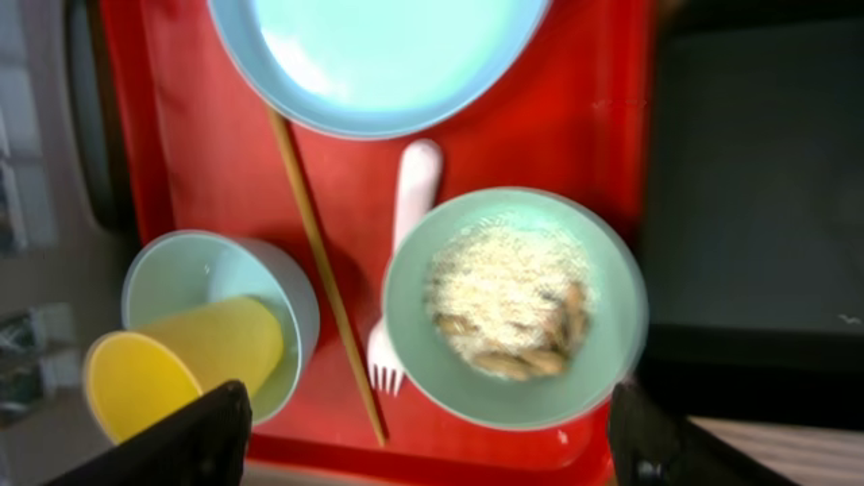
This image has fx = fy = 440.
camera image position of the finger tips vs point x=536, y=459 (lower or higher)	higher
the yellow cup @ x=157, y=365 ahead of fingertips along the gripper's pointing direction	4 in
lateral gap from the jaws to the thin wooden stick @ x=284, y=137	left: 3 in
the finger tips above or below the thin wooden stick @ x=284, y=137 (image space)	below
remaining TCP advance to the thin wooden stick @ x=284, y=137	8 in
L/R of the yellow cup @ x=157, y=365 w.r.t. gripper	left
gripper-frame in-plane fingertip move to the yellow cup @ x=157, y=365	left: 6 in, down: 3 in
